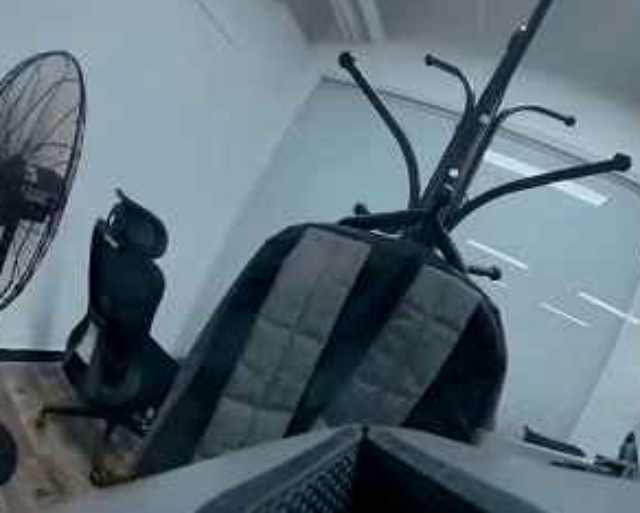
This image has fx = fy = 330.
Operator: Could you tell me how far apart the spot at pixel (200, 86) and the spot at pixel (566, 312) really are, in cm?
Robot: about 215.4 centimetres
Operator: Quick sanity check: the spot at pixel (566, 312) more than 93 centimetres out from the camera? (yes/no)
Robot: yes
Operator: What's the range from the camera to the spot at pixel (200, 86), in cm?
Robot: about 166.1 centimetres
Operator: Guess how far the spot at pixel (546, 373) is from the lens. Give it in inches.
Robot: about 48.0 inches
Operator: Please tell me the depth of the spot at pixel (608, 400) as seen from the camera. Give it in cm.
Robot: about 108.1 centimetres
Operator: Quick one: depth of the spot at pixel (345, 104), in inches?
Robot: about 76.8 inches
